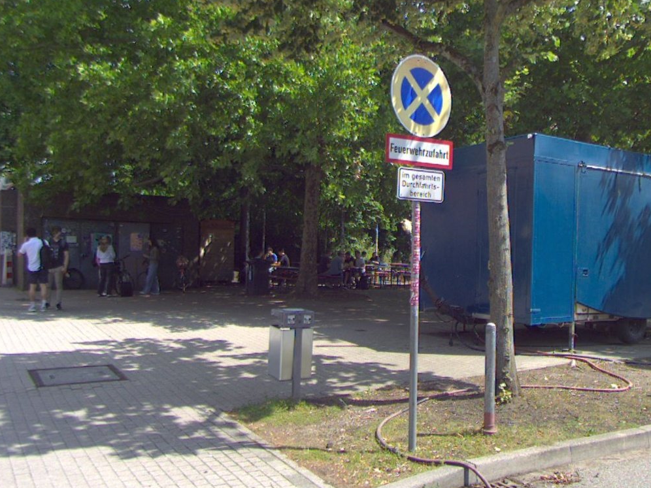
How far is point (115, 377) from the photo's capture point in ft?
22.5

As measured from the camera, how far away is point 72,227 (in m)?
21.4

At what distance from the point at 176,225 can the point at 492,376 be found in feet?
60.2

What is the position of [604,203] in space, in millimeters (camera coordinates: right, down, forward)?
(4246, -592, 9727)

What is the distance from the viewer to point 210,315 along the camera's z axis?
1190 cm

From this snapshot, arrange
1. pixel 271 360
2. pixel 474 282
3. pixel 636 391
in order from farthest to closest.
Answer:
pixel 474 282, pixel 271 360, pixel 636 391

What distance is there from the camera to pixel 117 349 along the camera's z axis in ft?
28.0

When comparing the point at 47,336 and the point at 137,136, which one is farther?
the point at 137,136

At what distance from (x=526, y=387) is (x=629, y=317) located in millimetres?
4801

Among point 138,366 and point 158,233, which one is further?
point 158,233

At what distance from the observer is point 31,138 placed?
19383mm

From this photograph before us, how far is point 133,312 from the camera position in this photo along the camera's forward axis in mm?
11942

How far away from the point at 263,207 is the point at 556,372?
20.8 metres

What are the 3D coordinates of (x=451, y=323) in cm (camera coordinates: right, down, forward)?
(214, 129, 1080)

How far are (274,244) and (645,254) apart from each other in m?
20.8

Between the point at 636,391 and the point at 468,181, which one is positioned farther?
the point at 468,181

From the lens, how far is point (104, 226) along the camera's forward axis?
21.9 metres

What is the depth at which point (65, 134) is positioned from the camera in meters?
18.2

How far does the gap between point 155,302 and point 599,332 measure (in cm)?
955

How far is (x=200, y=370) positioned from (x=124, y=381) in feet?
2.77

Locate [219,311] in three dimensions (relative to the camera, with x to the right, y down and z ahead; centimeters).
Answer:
(-205, 127, 1251)

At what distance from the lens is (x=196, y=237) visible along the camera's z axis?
78.3 ft

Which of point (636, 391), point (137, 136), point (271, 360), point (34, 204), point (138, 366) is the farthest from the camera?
point (34, 204)
